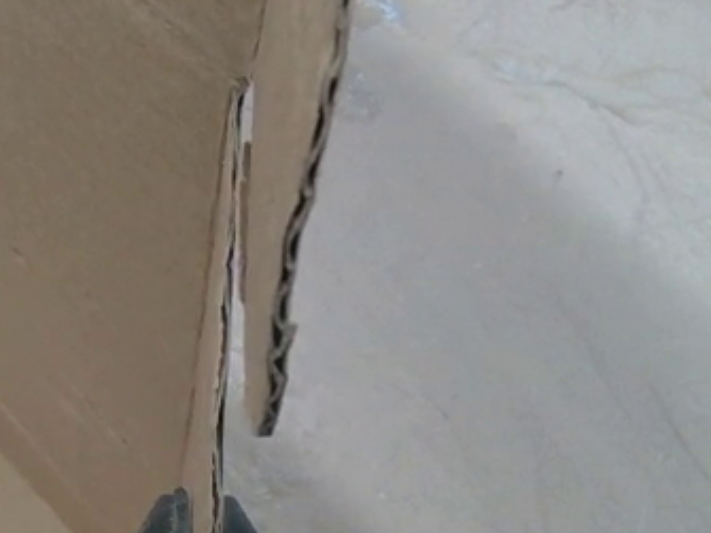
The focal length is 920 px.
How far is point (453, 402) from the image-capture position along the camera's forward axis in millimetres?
346

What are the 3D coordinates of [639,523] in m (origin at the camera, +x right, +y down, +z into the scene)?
(0.096, 0.089, 0.329)

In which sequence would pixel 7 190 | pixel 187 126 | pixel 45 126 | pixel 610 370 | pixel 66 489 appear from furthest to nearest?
pixel 610 370
pixel 66 489
pixel 7 190
pixel 45 126
pixel 187 126

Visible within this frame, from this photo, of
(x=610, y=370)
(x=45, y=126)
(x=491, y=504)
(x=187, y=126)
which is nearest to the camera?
(x=187, y=126)

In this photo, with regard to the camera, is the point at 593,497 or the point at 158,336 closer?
the point at 158,336

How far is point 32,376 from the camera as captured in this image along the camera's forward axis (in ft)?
0.802

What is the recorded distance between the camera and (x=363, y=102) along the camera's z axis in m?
0.410

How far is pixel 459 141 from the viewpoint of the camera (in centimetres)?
40.3

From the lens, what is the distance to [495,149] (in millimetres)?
402

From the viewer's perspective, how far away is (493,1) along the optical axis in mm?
442

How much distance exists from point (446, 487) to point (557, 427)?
47 millimetres

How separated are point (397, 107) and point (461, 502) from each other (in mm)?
173

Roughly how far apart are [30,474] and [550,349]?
0.196 metres

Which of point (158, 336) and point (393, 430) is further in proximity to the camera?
point (393, 430)

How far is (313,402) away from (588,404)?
0.100 m

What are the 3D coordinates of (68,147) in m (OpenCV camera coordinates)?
(-0.051, -0.021, 0.161)

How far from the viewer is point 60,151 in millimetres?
164

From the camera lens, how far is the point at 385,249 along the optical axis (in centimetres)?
37.5

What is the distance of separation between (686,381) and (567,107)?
128 mm

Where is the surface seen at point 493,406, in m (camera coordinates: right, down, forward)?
(0.049, 0.052, 0.346)

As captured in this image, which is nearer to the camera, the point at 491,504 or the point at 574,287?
the point at 491,504

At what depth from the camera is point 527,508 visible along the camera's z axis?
1.078 feet

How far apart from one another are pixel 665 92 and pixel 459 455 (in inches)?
7.46
